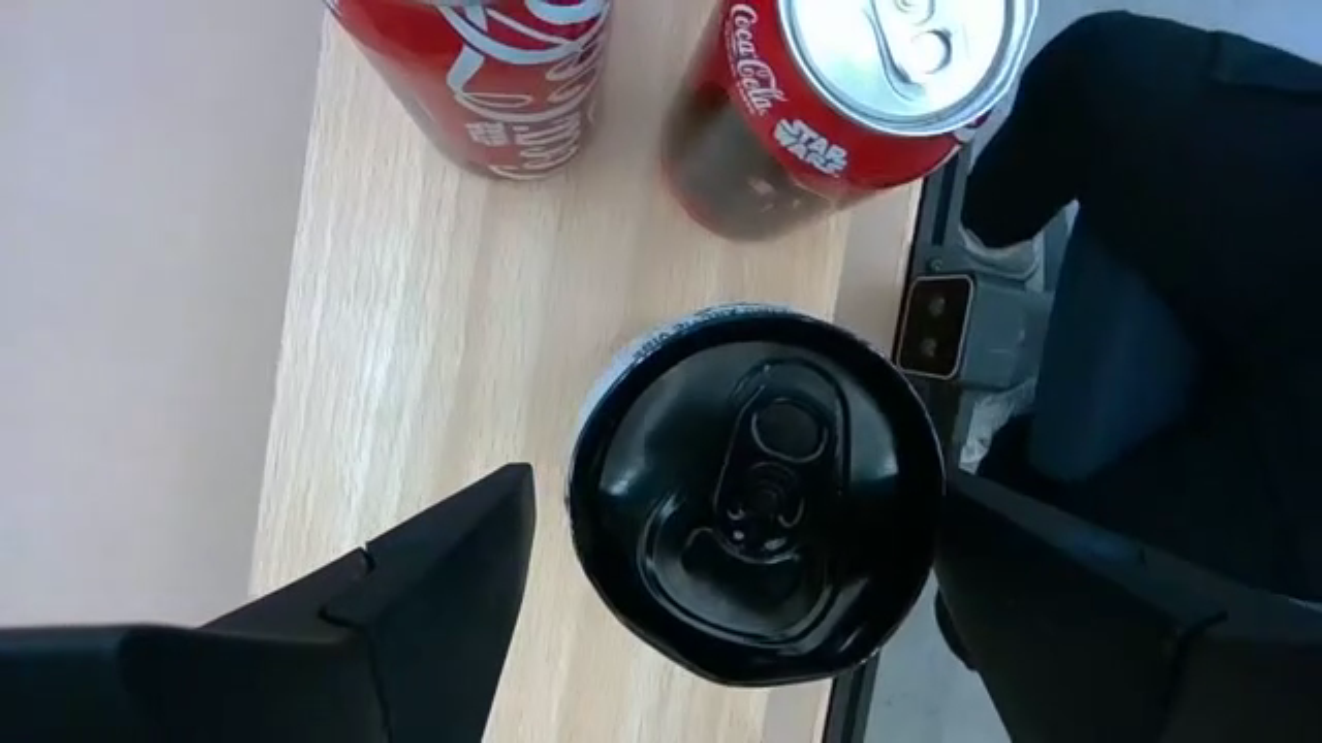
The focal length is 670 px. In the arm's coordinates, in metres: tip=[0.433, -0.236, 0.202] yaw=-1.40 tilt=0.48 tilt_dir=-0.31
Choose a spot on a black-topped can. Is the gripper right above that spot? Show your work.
Black-topped can: pixel (754, 492)
Where the gripper would land: (728, 495)
Gap right in the image: about -0.002 m
Gap up in the image: about 0.002 m
Image right, in the arm's axes = (cos(yaw), sin(yaw)) = (cos(-1.40), sin(-1.40)) = (0.170, -0.985)
Image up, in the arm's axes = (-sin(yaw), cos(yaw)) = (0.985, 0.170)
Move = gap right * image right + gap up * image up = -0.002 * (0.170, -0.985) + 0.002 * (0.985, 0.170) = (0.002, 0.002) m
New position = tip + move = (0.433, -0.236) + (0.002, 0.002) = (0.435, -0.234) m
Length of the move = sqrt(0.002^2 + 0.002^2) = 0.003 m
Lined up (within 0.02 m)? 0.003 < 0.02, so yes
